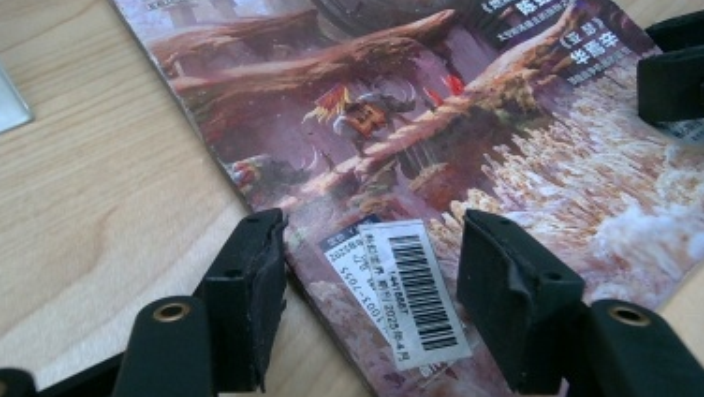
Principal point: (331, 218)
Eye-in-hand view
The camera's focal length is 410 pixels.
Question: Estimate where the magazine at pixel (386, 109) is relative to the camera in 3D, returning x, y, z in mm with axes x right, y down, z forward.
Answer: (18, -35, 130)

Question: In mm, what is the displacement from the camera's optical center to the barcode sticker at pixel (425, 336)? Use the axes x right, y down, z forward.
Answer: (20, 25, 88)

